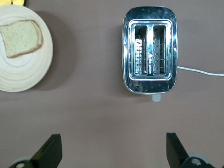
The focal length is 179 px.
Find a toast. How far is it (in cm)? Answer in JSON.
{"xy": [20, 39], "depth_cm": 65.0}
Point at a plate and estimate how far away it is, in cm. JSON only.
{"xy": [19, 75], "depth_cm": 66.9}
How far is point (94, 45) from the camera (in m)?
0.688
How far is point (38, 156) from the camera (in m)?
0.115
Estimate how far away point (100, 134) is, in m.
0.702
